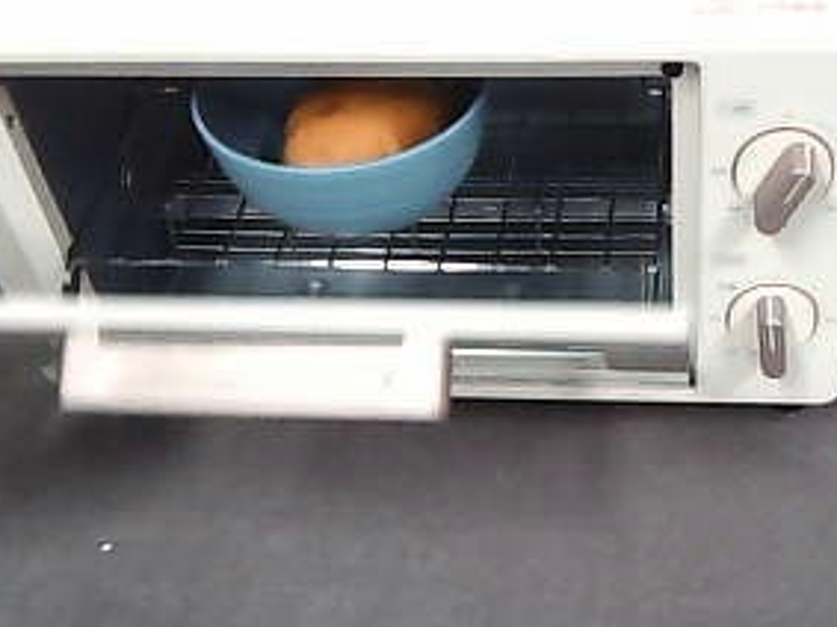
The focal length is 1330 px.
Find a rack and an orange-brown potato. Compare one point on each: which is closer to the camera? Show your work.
Rack: pixel (489, 220), depth ≈ 59.7 cm
Orange-brown potato: pixel (362, 119), depth ≈ 52.1 cm
Compare the depths: 52.1 < 59.7
Answer: orange-brown potato
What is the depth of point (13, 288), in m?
0.566
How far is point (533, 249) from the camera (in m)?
0.588
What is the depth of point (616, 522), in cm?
58.1
